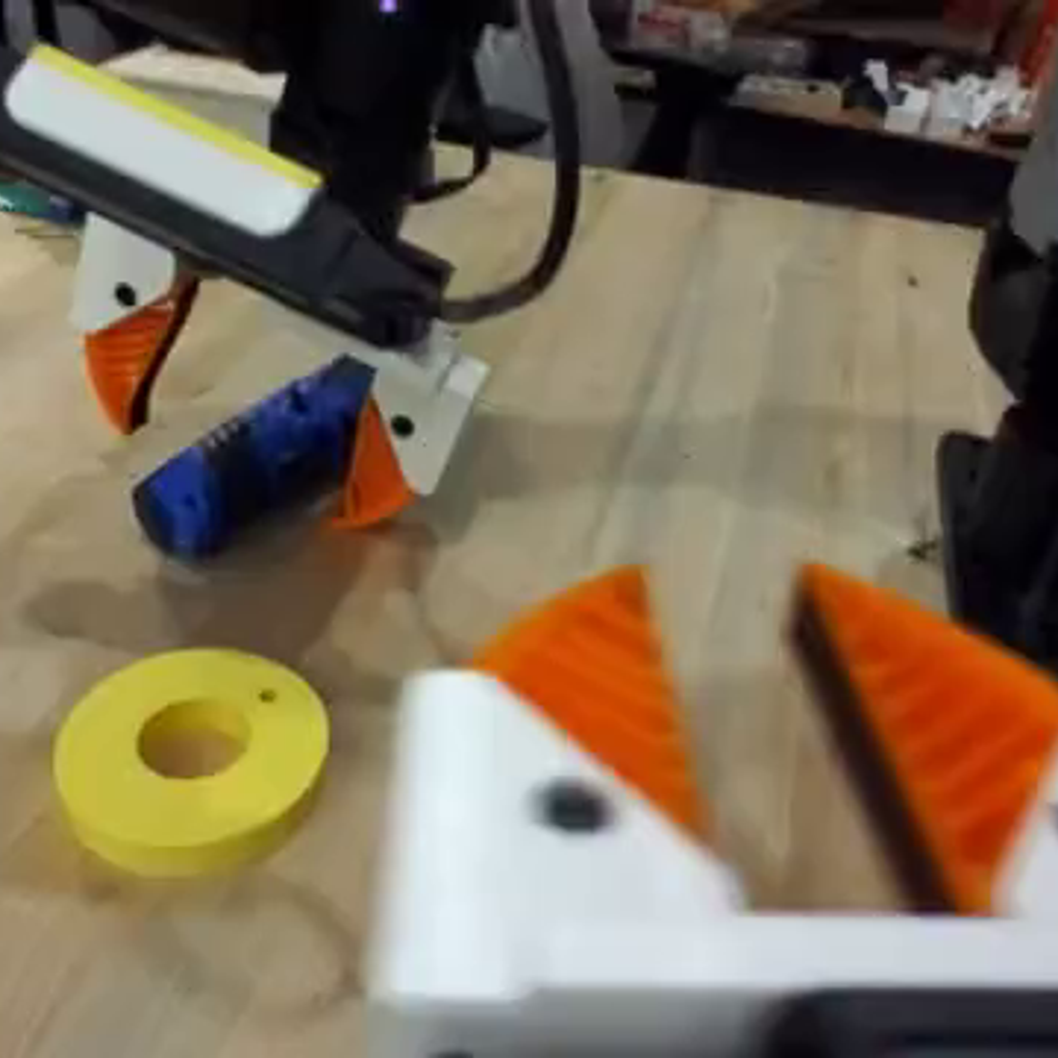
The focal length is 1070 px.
[request] I'm about to grab the yellow disc. How wide is it? Give it in cm.
[reply] 8.6 centimetres.
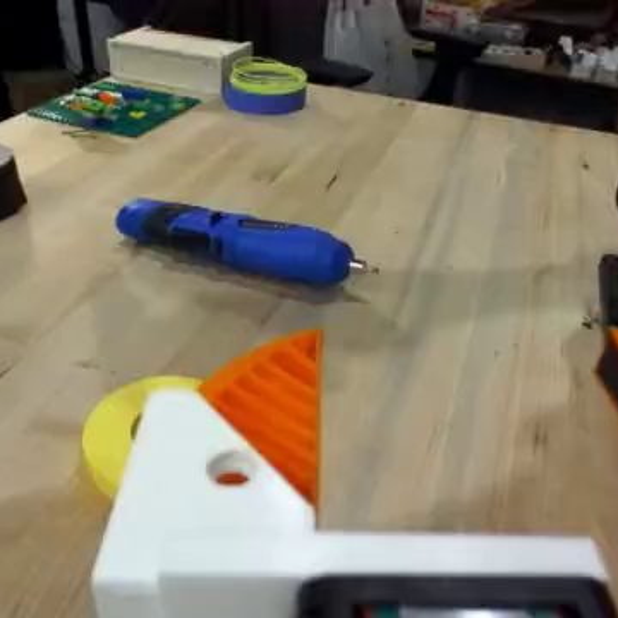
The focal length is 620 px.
[request] I'm about to grab the white box. How wide is it? Give it in cm.
[reply] 8.0 centimetres.
